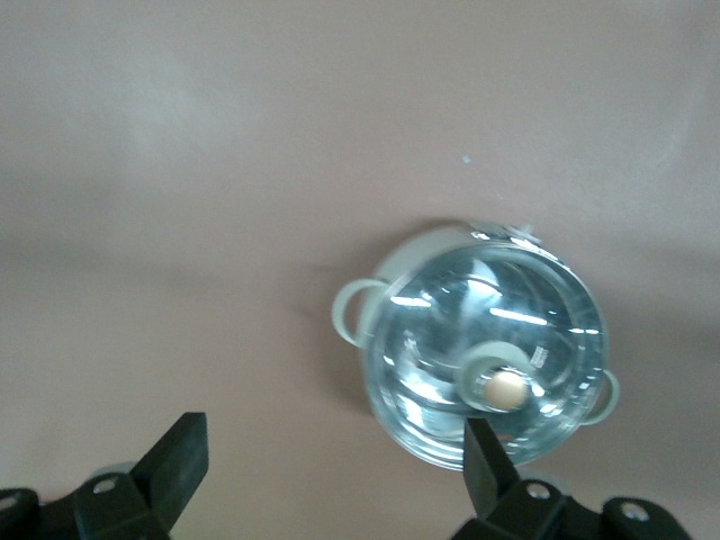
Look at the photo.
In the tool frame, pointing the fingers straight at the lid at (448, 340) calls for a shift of 0.111 m right and 0.048 m down.
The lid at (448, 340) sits 0.376 m from the gripper's fingertips.
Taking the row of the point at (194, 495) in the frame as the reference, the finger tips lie above it.
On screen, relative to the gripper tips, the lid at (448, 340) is higher.
